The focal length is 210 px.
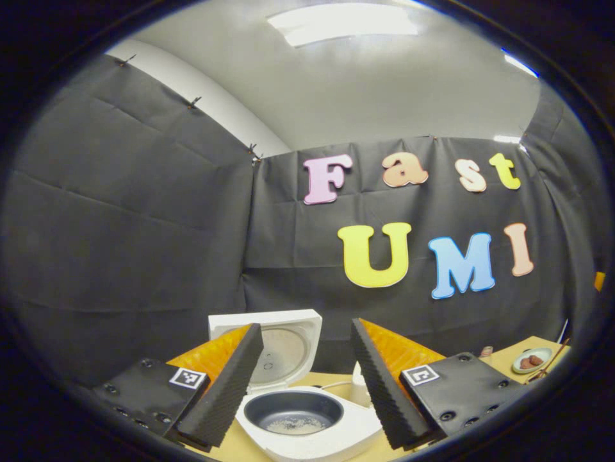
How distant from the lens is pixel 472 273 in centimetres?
69.9

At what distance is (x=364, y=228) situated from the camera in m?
0.93

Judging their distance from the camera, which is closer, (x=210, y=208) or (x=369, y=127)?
(x=210, y=208)

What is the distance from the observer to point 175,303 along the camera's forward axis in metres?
0.65

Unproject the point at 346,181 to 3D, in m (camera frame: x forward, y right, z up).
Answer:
(1.071, 0.215, 0.308)

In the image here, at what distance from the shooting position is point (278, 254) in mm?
1018

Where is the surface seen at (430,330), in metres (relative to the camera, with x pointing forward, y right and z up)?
(0.686, 0.546, -0.497)

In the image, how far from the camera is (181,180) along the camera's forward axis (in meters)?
0.76

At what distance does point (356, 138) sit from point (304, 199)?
226.9cm

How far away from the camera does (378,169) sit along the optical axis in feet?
3.41

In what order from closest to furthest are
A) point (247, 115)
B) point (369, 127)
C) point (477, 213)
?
point (477, 213), point (247, 115), point (369, 127)

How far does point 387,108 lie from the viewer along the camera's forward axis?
77.59 inches

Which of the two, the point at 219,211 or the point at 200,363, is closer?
the point at 200,363

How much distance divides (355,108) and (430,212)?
205.7cm

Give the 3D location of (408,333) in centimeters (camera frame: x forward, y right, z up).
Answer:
(71.4, 44.6, -51.3)

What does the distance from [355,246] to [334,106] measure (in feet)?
7.25

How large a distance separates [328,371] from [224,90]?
300.1 cm

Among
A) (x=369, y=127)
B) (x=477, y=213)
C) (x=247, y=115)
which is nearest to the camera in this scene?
(x=477, y=213)

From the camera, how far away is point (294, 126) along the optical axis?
258.7cm

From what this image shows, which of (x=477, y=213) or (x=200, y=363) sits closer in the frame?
(x=200, y=363)

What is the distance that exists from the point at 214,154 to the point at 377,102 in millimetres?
2093

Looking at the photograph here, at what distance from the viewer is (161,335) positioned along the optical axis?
1.770ft

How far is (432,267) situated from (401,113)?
2335mm
